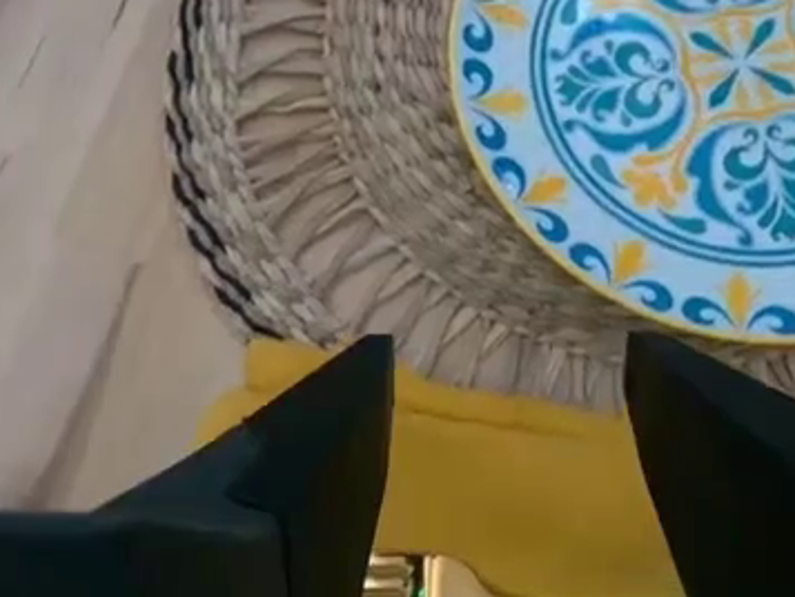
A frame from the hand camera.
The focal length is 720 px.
[INFO] Up or down in image to aim the gripper at the yellow napkin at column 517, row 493: down
[INFO] fingertip plane to the yellow napkin: 8.5 centimetres
